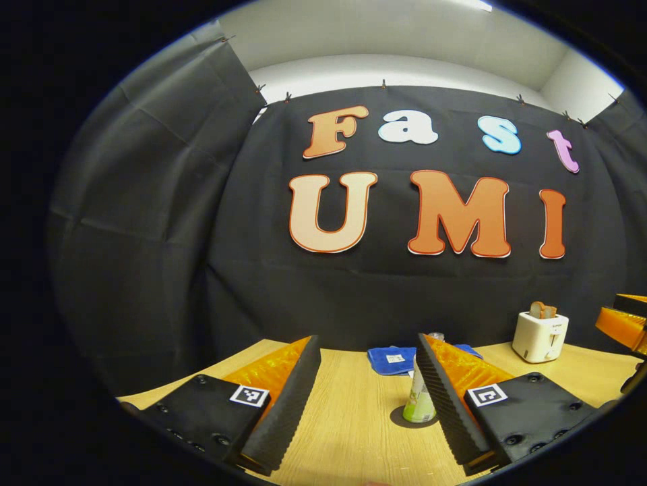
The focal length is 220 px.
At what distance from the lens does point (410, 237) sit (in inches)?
22.78

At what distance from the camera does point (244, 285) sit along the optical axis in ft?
2.361

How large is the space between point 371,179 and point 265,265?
0.474 m

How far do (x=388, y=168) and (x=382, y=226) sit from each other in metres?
0.236

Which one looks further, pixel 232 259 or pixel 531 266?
pixel 232 259

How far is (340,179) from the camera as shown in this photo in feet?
2.292

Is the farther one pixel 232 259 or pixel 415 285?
pixel 232 259

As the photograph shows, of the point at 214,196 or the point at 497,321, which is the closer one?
the point at 497,321

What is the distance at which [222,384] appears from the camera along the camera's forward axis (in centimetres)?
7.0

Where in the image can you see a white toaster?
[540, 335]

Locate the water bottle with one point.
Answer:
[416,399]

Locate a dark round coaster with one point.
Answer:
(397, 418)

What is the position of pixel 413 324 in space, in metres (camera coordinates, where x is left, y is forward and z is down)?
(-0.261, 0.564, 0.281)

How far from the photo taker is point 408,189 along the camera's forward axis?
612 mm

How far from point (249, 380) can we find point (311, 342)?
0.194 feet

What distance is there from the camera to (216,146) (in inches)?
29.33

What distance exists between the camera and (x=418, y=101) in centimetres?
71.8

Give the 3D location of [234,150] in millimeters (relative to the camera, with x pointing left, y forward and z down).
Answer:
(432, 860, -475)

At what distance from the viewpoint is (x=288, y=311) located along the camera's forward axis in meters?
0.674

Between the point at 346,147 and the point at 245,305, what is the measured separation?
0.753m
